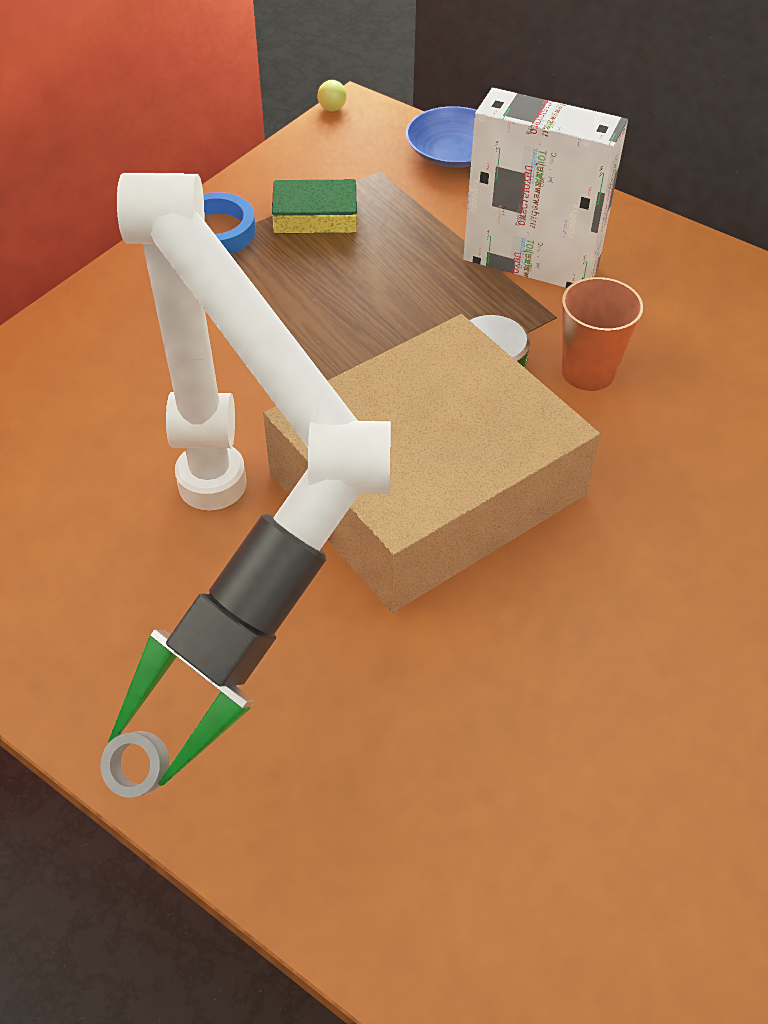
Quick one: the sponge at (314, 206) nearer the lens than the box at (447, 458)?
no
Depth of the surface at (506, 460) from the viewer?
106.7 cm
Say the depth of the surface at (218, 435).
106.8 cm
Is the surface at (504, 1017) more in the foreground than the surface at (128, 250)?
yes
